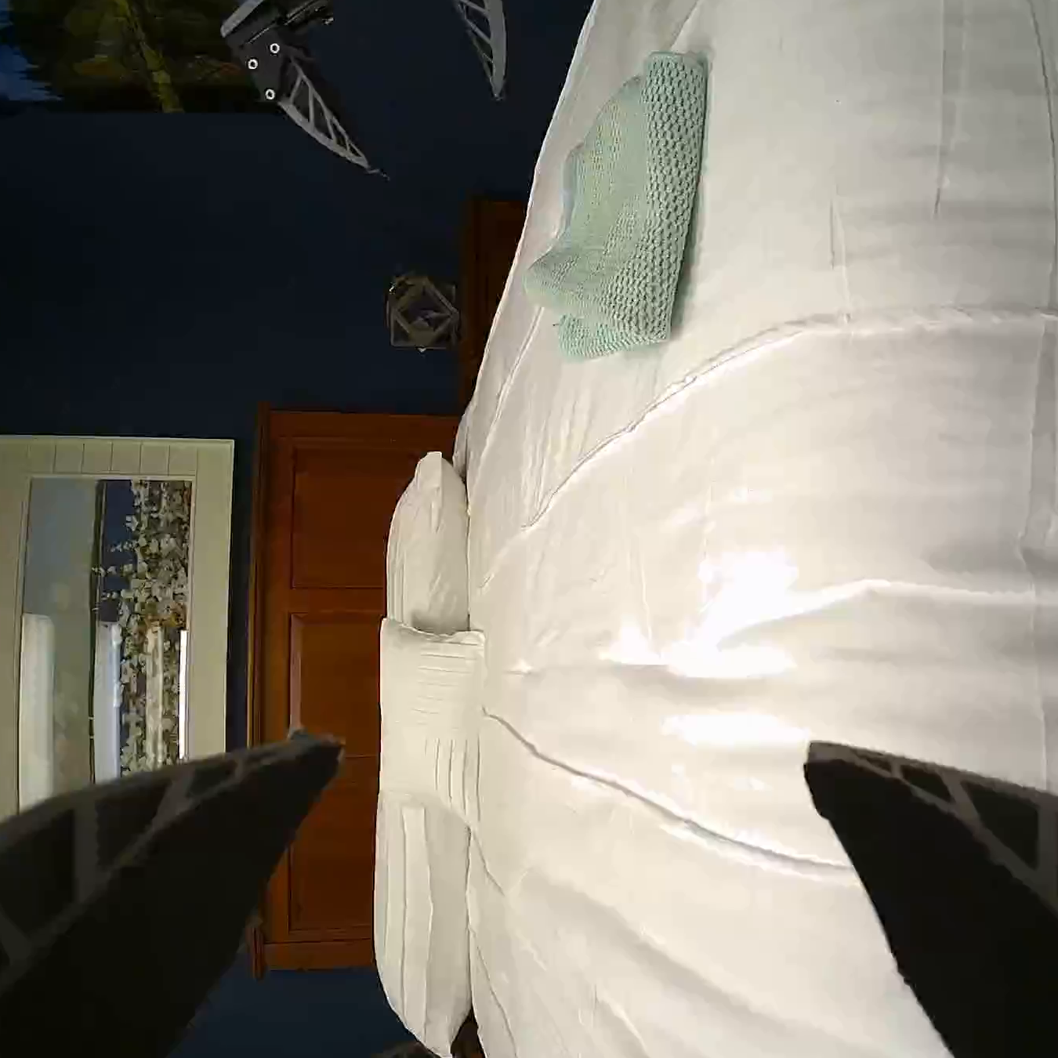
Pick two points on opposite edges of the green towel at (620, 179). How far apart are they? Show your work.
True size ~ 18.3 cm
Opposite edges: (586, 358), (641, 71)
Size in the image = sqrt((641 - 586)**2 + (358 - 71)**2) = 292 px
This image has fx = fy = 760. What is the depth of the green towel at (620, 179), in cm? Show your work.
Depth = focal length * true size / size in the image = 760 * 18.3 / 292 = 47.6 cm
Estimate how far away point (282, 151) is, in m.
1.805
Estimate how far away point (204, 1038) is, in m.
2.055
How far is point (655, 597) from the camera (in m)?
0.426
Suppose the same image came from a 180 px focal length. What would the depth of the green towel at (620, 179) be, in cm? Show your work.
Depth = focal length * true size / size in the image = 180 * 18.3 / 292 = 11.3 cm
